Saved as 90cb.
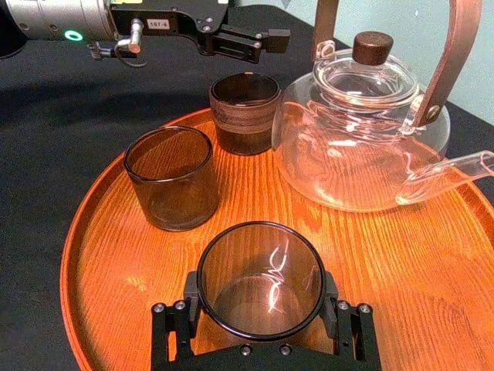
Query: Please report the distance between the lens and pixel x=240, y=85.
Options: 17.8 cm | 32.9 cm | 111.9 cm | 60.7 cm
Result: 32.9 cm
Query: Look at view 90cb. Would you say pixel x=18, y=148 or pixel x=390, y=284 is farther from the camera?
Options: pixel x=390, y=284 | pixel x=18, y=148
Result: pixel x=18, y=148
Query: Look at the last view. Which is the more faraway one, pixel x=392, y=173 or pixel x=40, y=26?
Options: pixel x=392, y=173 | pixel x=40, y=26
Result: pixel x=40, y=26
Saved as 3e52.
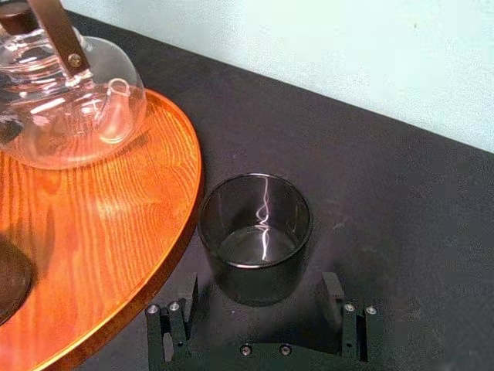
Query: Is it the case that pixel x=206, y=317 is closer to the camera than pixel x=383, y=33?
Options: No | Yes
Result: Yes
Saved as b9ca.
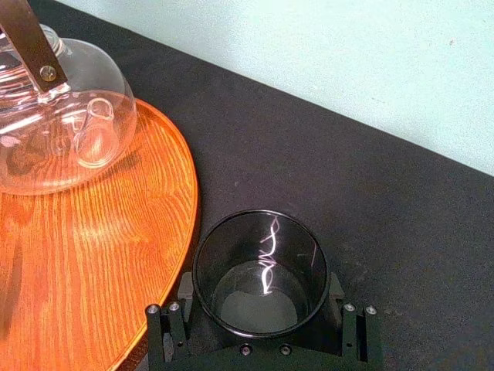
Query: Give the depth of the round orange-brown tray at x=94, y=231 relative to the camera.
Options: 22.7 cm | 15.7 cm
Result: 22.7 cm
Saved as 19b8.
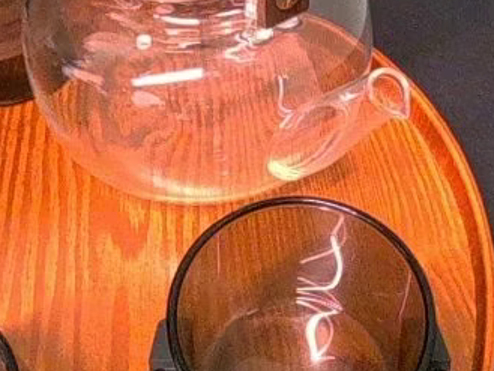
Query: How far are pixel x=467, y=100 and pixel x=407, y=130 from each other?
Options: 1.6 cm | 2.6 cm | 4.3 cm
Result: 4.3 cm
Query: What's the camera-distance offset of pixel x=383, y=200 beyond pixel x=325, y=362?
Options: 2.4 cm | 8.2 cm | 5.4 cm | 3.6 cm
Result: 5.4 cm
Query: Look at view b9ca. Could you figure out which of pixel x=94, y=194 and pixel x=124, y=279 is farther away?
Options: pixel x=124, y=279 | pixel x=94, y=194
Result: pixel x=94, y=194
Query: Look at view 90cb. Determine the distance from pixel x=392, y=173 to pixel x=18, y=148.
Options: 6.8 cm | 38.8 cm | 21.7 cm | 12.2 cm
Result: 38.8 cm
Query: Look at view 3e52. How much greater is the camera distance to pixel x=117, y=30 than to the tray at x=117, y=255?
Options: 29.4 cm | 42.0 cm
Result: 29.4 cm
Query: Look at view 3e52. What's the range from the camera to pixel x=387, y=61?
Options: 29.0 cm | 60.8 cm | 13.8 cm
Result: 29.0 cm
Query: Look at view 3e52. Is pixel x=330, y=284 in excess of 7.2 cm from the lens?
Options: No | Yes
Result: Yes
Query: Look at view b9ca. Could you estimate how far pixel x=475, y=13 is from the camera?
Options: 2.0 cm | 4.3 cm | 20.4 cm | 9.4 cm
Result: 20.4 cm
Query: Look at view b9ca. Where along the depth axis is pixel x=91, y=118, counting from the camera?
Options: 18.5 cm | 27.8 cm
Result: 18.5 cm
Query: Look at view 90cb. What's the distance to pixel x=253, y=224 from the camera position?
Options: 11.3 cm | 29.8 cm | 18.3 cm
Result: 18.3 cm
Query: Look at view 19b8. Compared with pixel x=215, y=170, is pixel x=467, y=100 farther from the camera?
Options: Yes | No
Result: Yes
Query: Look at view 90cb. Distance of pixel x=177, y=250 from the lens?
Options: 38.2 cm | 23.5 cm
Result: 23.5 cm
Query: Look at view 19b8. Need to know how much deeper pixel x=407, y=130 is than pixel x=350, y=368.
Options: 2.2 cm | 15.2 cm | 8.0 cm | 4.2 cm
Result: 8.0 cm
